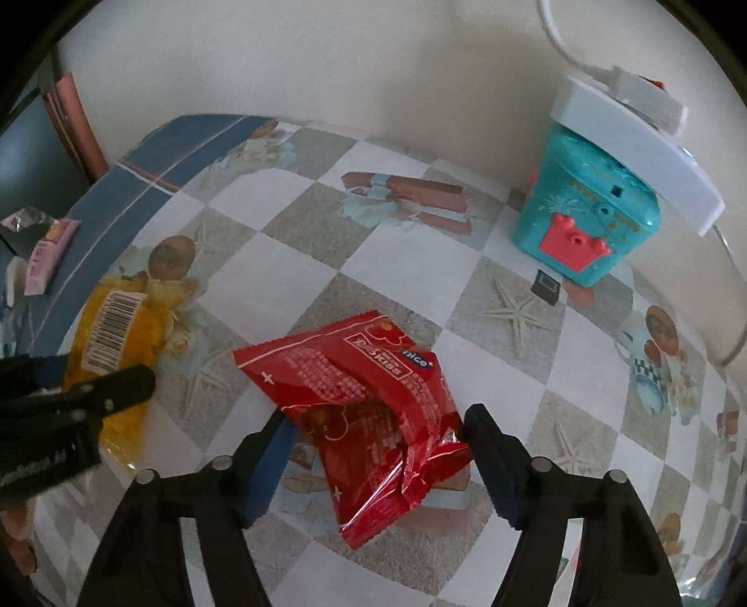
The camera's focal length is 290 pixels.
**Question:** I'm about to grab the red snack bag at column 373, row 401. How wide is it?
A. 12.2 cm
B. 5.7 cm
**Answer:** B

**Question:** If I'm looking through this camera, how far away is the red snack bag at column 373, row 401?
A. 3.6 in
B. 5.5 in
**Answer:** A

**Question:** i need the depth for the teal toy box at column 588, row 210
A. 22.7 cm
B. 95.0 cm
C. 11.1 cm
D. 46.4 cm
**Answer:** C

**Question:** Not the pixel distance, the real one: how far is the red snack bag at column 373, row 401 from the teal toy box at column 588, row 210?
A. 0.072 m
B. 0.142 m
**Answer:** B

